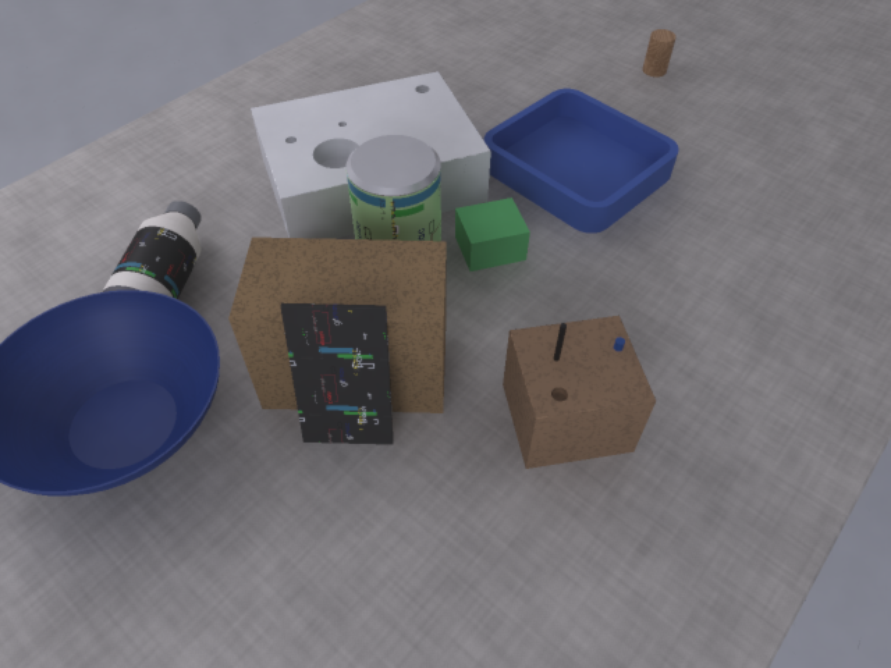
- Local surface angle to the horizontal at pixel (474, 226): 1 deg
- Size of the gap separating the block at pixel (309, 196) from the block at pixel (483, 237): 35 millimeters
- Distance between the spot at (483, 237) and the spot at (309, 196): 153 millimeters
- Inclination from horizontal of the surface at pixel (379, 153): 0 deg
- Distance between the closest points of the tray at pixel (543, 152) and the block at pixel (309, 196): 15 millimeters
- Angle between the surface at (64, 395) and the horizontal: 42 deg
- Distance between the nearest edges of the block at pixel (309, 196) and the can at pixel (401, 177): 10 millimeters
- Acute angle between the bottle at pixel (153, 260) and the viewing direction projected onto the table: 7 deg
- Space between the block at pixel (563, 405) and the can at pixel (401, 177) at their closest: 123 millimeters
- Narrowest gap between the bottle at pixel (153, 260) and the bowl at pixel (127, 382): 8 millimeters
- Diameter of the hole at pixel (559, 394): 11 millimeters
